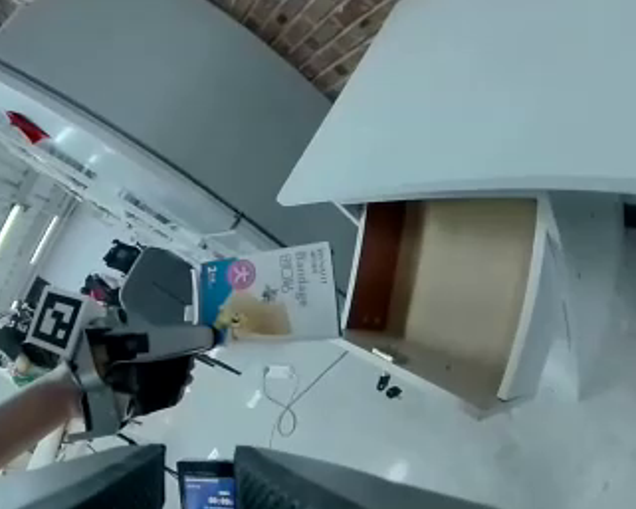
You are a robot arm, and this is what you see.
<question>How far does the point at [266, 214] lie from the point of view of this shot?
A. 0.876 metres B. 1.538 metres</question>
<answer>A</answer>
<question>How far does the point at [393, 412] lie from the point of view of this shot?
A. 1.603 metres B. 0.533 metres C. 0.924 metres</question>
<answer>C</answer>
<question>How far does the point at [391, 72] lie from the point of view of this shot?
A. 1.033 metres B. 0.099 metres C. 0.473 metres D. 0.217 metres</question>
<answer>C</answer>
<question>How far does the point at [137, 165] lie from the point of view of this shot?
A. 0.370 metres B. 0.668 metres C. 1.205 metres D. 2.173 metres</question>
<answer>B</answer>
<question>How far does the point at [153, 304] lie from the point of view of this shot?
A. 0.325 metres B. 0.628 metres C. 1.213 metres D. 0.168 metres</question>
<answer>C</answer>
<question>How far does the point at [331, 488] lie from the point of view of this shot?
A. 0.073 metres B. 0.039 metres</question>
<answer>A</answer>
